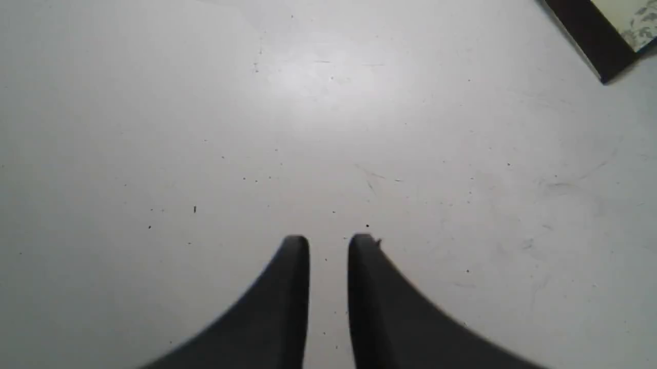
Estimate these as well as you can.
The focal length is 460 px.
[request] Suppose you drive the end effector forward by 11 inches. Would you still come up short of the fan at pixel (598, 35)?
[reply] No.
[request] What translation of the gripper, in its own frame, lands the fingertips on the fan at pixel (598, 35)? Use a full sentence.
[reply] The fingertips will meet the fan at pixel (598, 35) after a gripper-frame move of 0.193 meters right, 0.038 meters up and 0.228 meters forward.
